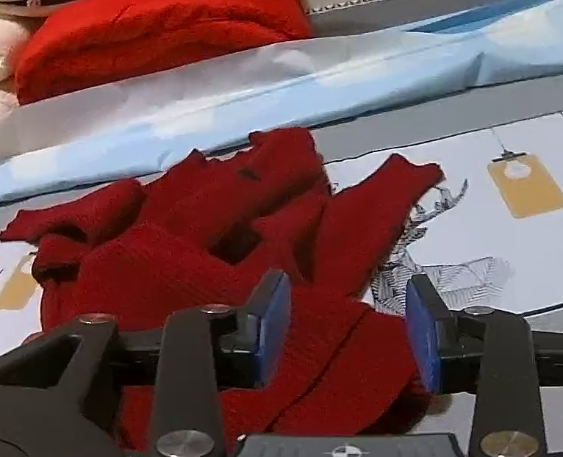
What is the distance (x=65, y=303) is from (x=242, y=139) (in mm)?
385

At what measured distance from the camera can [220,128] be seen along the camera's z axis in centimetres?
87.2

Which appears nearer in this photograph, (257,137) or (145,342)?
(145,342)

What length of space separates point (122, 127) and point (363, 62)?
0.45 meters

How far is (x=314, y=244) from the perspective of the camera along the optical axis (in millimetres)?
534

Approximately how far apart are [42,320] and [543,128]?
2.064ft

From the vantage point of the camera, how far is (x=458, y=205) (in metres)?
0.55

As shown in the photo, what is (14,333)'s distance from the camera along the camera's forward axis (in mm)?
584

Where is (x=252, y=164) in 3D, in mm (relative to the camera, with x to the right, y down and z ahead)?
(-33, -73, 626)

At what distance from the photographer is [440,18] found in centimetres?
101.5

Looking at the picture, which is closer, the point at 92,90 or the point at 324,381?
the point at 324,381

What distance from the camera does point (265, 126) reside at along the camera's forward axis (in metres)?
0.83

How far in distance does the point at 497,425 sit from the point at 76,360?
0.207ft

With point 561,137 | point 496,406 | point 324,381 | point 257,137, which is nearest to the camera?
point 496,406

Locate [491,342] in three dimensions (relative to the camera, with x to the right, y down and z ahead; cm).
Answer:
(3.4, 2.0, 8.6)

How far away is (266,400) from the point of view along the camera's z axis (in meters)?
0.36

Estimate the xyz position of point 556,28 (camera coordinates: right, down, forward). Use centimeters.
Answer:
(44.6, -32.1, 77.6)

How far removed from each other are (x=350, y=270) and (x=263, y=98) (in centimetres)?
49.1

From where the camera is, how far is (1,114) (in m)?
1.02

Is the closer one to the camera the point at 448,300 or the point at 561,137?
the point at 448,300

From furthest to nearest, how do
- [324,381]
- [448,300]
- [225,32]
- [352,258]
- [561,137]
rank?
[225,32] > [561,137] > [352,258] > [448,300] > [324,381]

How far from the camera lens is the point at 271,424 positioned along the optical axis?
0.34 m

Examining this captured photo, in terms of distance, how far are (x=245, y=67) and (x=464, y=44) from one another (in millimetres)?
376
